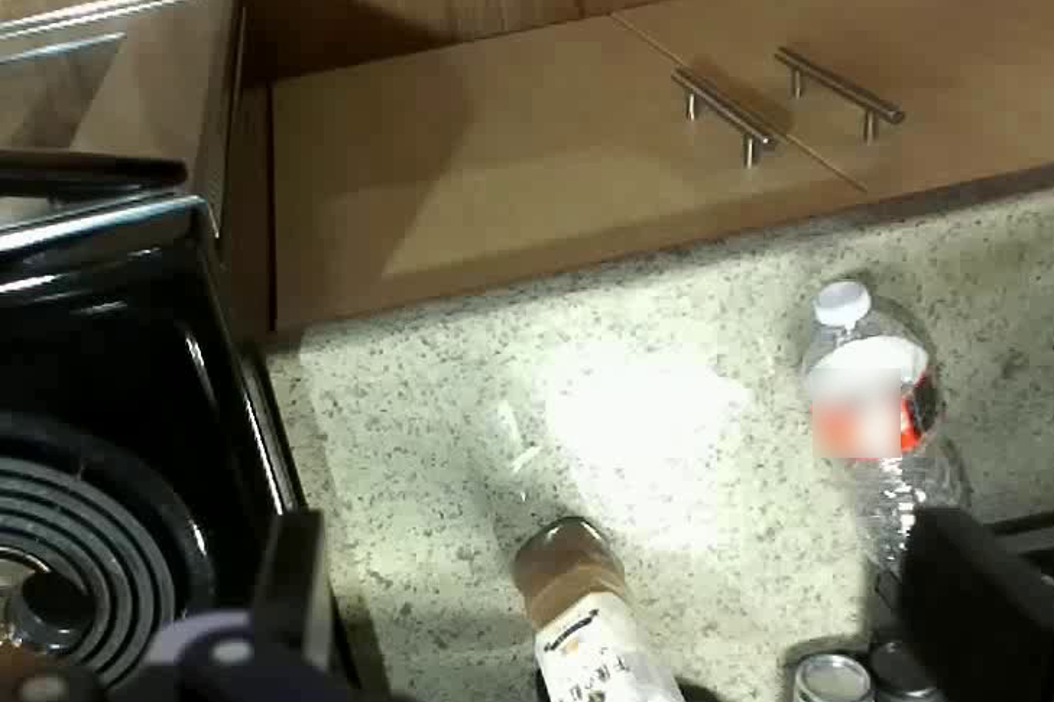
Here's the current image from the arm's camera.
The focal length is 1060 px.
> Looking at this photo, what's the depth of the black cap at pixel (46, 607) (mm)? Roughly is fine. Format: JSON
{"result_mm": 577}
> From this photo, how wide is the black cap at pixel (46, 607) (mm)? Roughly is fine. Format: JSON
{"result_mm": 45}
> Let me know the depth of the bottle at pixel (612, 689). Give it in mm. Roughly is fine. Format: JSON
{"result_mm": 564}
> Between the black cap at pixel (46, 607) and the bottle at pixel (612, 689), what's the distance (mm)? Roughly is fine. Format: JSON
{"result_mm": 308}
